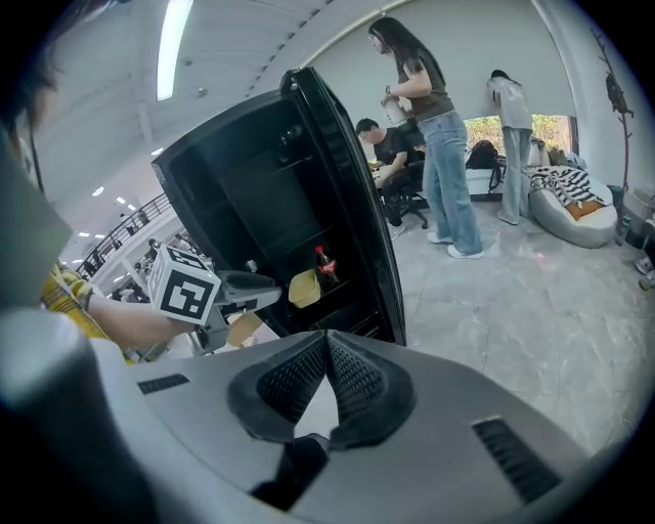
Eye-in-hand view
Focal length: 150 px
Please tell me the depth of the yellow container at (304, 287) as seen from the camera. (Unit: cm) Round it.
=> 59 cm.
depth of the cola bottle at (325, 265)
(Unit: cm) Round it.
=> 52 cm.
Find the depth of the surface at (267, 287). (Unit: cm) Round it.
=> 26 cm.
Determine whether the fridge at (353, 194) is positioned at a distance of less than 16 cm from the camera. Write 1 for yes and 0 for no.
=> 0
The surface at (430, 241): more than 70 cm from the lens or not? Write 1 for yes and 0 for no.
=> 1
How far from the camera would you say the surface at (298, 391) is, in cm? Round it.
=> 7 cm.
